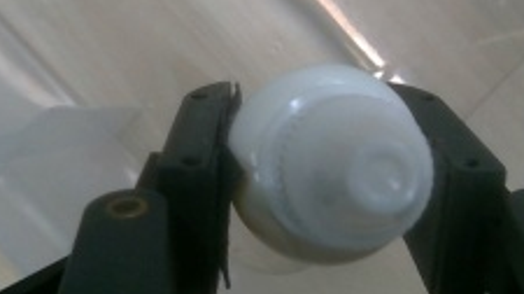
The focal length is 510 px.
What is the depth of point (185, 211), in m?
0.07
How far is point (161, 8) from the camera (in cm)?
20.2
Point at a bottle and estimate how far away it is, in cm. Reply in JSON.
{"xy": [327, 141], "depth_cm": 7.3}
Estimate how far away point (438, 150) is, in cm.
8.0
